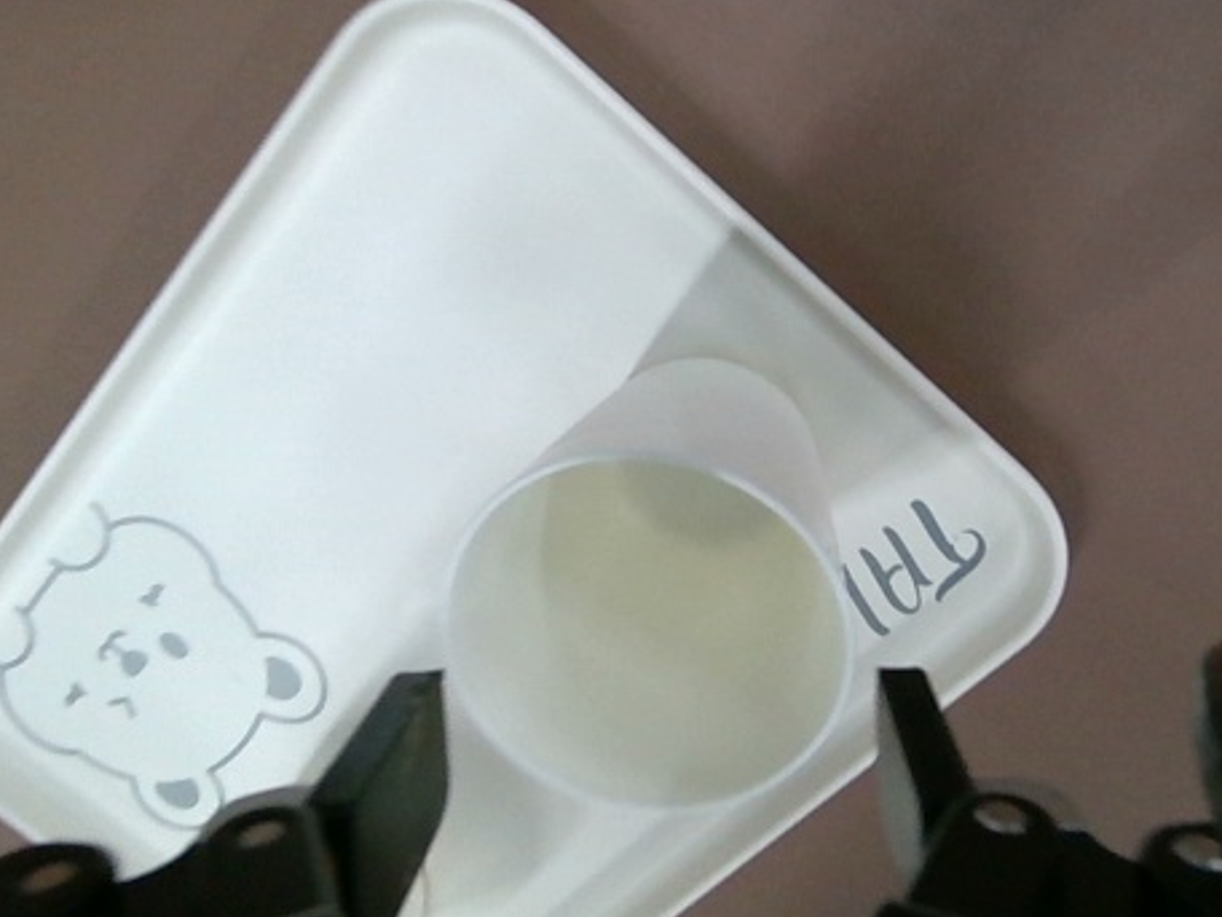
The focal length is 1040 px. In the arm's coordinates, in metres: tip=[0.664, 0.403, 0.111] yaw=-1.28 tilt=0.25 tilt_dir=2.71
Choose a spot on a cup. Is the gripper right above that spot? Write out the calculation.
Cup: pixel (706, 687)
Where the gripper would land: (751, 438)
Gap right in the picture: about -0.002 m
Gap up in the picture: about -0.031 m
Picture right, in the arm's axes = (cos(yaw), sin(yaw)) = (cos(-1.28), sin(-1.28)) = (0.287, -0.958)
Picture up, in the arm's axes = (-sin(yaw), cos(yaw)) = (0.958, 0.287)
Move = gap right * picture right + gap up * picture up = -0.002 * (0.287, -0.958) + (-0.031) * (0.958, 0.287) = (-0.030, -0.007) m
Target = tip + move = (0.664, 0.403) + (-0.030, -0.007) = (0.634, 0.396) m
Length of the move = sqrt((-0.030)^2 + (-0.007)^2) = 0.031 m
Lined up (within 0.02 m)? 0.031 >= 0.02, so no
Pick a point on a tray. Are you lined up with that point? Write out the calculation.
Tray: pixel (462, 239)
Where the gripper would land: (751, 438)
Gap right in the picture: about -0.072 m
Gap up in the picture: about 0.051 m
Picture right, in the arm's axes = (cos(yaw), sin(yaw)) = (cos(-1.28), sin(-1.28)) = (0.287, -0.958)
Picture up, in the arm's axes = (-sin(yaw), cos(yaw)) = (0.958, 0.287)
Move = gap right * picture right + gap up * picture up = -0.072 * (0.287, -0.958) + 0.051 * (0.958, 0.287) = (0.028, 0.084) m
Target = tip + move = (0.664, 0.403) + (0.028, 0.084) = (0.692, 0.487) m
Length of the move = sqrt(0.028^2 + 0.084^2) = 0.089 m
Lined up (within 0.02 m)? 0.089 >= 0.02, so no
